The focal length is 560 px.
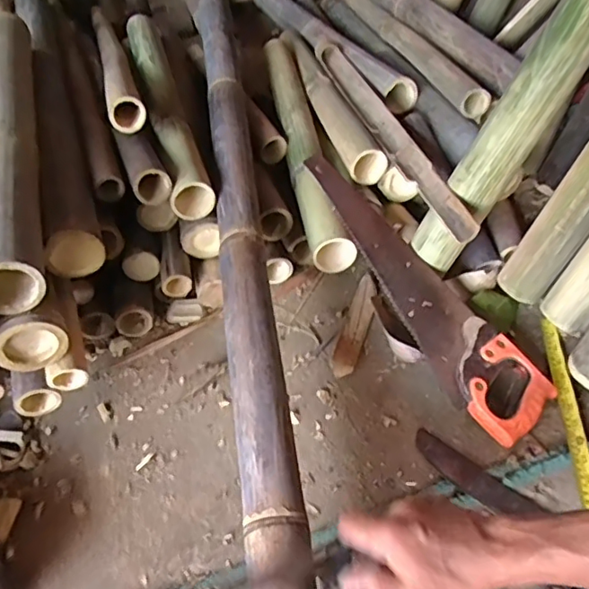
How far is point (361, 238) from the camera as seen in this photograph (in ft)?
2.683

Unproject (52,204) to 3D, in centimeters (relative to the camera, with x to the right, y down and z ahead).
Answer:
(-29.7, -11.1, 69.1)

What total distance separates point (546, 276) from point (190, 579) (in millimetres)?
602

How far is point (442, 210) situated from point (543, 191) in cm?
34.1

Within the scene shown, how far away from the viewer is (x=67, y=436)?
0.734 metres

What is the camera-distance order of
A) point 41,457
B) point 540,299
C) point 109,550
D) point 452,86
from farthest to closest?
point 452,86, point 540,299, point 41,457, point 109,550

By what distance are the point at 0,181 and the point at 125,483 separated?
1.267ft

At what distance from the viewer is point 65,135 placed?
0.832 metres

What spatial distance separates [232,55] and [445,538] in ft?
3.008

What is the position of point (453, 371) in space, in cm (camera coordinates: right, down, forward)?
(20.4, 9.8, 71.9)

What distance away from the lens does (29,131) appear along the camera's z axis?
2.486ft

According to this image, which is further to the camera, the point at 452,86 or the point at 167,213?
the point at 452,86

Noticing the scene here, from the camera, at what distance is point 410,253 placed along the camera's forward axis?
32.12 inches

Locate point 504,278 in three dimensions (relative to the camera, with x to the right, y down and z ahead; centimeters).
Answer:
(30.9, -2.3, 82.7)

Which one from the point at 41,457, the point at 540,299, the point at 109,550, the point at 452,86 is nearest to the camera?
the point at 109,550

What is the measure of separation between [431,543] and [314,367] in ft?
1.126

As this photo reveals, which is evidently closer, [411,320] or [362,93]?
[411,320]

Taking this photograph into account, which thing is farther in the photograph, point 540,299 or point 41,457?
point 540,299

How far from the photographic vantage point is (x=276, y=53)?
3.842 ft

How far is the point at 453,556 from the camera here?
1.542ft

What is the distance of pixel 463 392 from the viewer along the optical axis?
0.701 metres

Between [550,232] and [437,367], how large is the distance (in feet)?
0.800

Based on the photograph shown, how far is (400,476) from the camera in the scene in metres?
0.672
